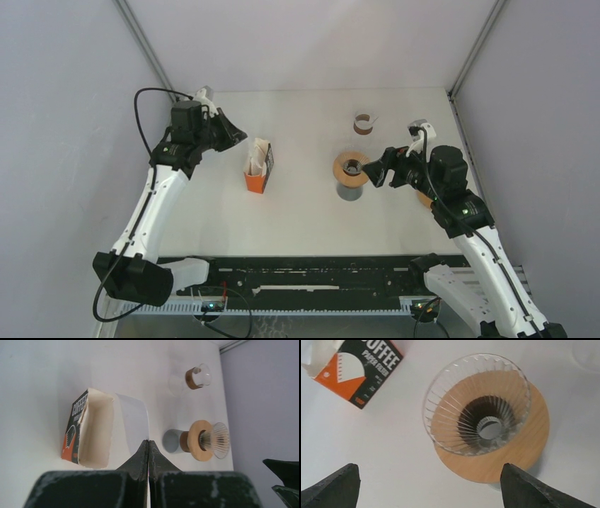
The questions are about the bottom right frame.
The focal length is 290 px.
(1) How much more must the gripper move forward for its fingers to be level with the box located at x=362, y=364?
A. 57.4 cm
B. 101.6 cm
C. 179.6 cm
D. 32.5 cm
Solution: D
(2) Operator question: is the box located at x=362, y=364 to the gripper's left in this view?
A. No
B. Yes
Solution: B
